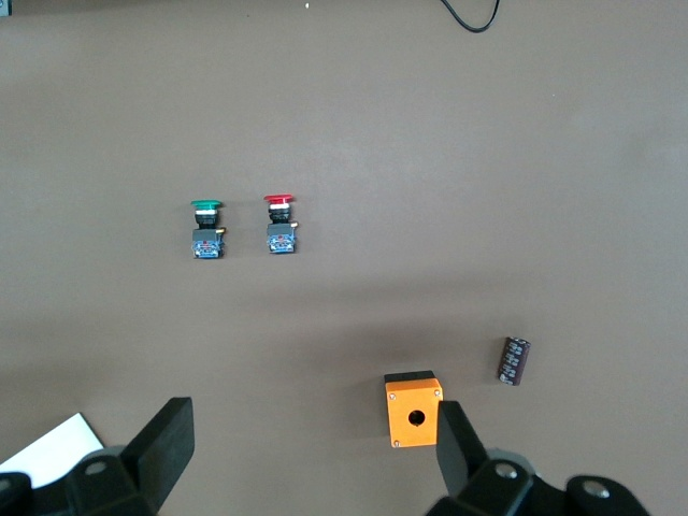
Operator question: how far should I jog the arm left/right and up/down to center on the red button seen at (282, 225)? Answer in cm. Round it. Spell it out.
Left: seven centimetres and up: six centimetres.

What depth does the camera see the red button seen at (282, 225) at? Answer in cm. Round it. Spell it out.
Fifty-six centimetres.

